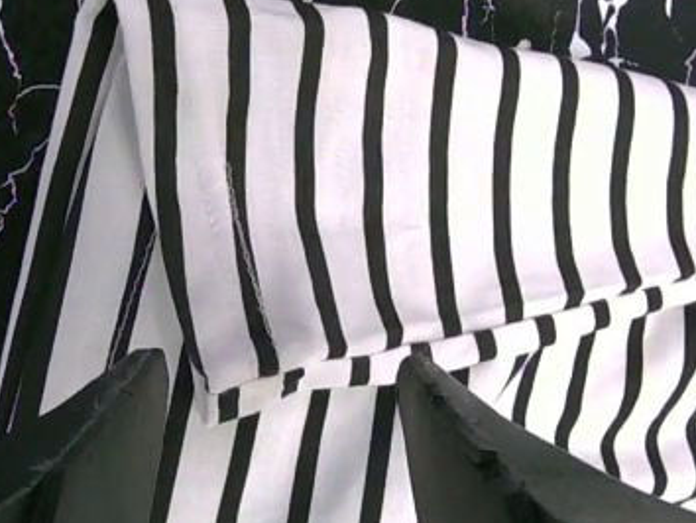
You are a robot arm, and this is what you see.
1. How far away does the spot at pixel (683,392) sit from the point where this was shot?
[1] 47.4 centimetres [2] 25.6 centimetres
[2]
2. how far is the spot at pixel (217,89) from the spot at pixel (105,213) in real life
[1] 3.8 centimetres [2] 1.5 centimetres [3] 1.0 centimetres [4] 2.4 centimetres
[1]
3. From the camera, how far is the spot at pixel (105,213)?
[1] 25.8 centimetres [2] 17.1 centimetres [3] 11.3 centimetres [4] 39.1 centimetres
[2]
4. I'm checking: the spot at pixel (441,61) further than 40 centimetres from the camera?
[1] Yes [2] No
[2]
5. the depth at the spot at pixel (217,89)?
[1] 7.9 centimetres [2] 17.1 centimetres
[2]
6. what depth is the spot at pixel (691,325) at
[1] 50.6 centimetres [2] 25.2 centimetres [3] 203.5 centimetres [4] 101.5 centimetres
[2]
